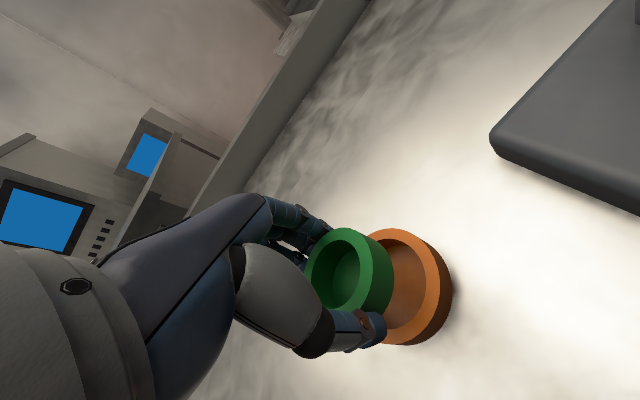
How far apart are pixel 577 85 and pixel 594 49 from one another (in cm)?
2.1

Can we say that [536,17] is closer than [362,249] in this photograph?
No

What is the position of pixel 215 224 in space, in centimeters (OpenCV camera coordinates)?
(-3.5, 0.8, 8.1)

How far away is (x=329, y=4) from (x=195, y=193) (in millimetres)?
1346

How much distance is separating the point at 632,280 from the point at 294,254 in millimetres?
165

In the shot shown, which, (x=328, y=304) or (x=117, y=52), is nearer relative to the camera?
(x=328, y=304)

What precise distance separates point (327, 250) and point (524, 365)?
0.113m

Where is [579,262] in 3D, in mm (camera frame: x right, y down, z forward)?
(124, 30, 114)

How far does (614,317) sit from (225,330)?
0.155 m

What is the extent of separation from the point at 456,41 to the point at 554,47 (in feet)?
0.286

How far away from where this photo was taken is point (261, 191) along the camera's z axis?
54.8 centimetres

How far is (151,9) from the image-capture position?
93.54 inches

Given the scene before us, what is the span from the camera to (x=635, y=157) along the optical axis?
0.097 meters

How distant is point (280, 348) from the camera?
239mm

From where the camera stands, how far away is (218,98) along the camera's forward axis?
9.780 ft

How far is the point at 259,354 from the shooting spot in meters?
0.259

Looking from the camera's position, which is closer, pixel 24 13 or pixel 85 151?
pixel 24 13

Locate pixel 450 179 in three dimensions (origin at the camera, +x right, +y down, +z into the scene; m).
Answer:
(0.097, -0.015, 0.178)

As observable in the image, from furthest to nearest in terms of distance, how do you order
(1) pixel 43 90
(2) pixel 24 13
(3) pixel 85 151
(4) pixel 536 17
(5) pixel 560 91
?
(3) pixel 85 151, (1) pixel 43 90, (2) pixel 24 13, (4) pixel 536 17, (5) pixel 560 91

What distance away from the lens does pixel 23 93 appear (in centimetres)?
238.6

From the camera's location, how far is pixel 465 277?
0.480 ft

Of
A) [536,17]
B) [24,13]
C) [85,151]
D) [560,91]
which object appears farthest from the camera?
[85,151]

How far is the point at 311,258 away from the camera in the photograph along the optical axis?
162mm
